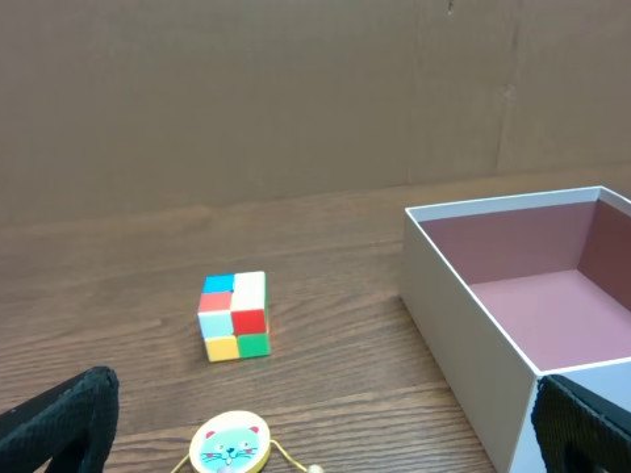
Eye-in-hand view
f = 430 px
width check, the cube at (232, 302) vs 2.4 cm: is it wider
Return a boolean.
true
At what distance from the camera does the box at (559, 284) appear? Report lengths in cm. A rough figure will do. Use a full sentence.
The camera sees the box at (559, 284) at a depth of 41 cm.
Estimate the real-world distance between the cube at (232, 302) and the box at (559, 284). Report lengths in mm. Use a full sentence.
The actual distance between the cube at (232, 302) and the box at (559, 284) is close to 309 mm.
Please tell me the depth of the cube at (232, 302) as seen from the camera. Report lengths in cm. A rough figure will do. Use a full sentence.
From the lens, the cube at (232, 302) is about 32 cm away.
